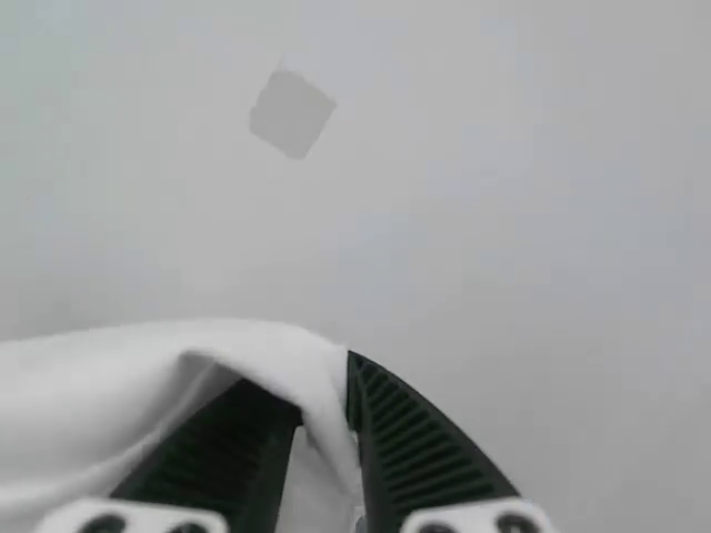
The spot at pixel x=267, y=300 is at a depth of 48 cm.
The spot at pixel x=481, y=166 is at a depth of 44 cm.
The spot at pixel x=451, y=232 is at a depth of 45 cm.
